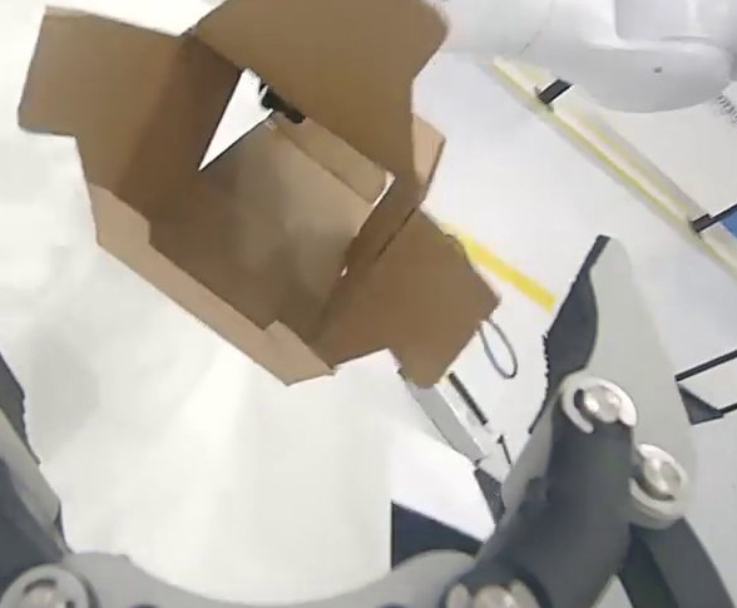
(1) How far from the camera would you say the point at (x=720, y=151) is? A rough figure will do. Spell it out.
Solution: Three hundred sixty-two centimetres
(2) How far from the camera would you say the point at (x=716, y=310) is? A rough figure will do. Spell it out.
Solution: Three hundred forty-three centimetres
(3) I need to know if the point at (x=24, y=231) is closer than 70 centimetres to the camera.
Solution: Yep
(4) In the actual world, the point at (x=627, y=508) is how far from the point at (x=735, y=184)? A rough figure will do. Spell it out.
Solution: Four hundred thirty-four centimetres
